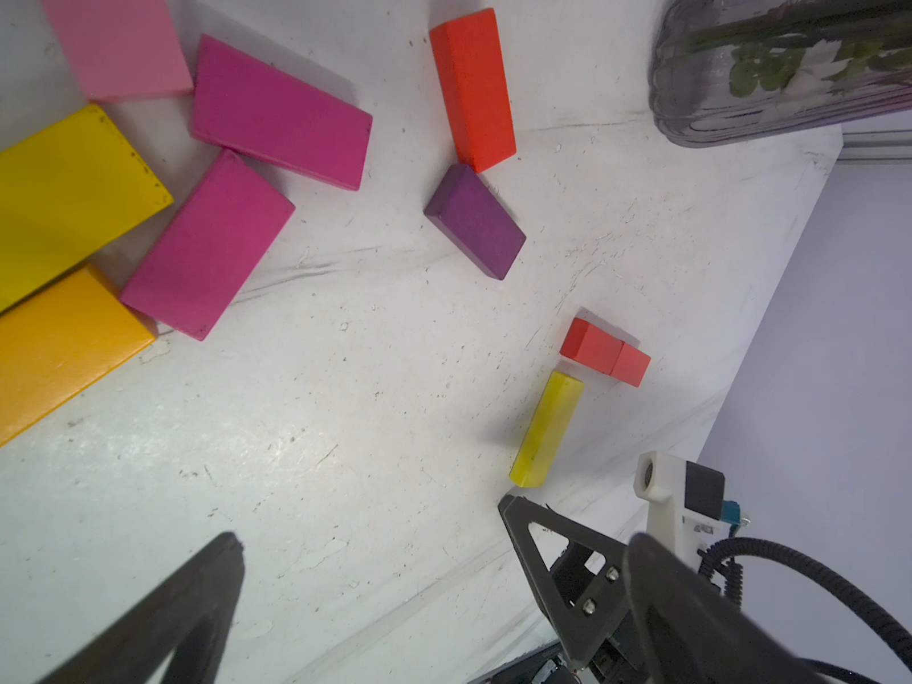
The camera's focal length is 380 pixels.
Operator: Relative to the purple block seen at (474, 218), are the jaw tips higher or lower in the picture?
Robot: lower
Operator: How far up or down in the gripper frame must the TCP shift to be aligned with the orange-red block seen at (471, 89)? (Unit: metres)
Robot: up: 0.103
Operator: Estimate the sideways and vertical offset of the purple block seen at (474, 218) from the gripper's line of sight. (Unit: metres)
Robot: right: 0.019 and up: 0.050
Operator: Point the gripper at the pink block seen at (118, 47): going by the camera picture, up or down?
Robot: up
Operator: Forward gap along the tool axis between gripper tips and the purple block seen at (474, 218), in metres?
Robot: 0.140
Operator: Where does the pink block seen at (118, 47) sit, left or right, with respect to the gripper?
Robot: left
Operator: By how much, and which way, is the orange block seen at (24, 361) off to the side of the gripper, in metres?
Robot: left: 0.126
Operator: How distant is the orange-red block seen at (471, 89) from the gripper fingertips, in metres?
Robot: 0.176
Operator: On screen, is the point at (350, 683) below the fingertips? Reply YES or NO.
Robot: YES
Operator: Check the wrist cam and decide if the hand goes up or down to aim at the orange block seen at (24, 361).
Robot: up
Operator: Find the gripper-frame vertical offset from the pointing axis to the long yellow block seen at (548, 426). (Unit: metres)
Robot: down: 0.104
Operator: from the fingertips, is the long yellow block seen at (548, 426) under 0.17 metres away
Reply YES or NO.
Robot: NO
